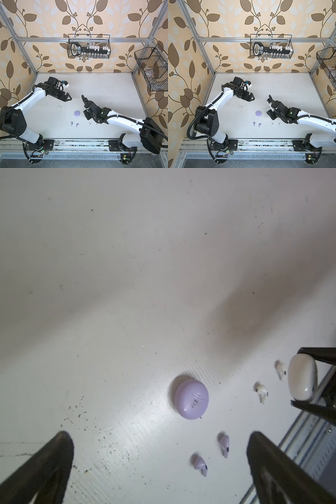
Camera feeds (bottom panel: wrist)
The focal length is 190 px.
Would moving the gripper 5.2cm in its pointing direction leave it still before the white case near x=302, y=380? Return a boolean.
true
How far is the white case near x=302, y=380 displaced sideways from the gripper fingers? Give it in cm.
14.4cm right
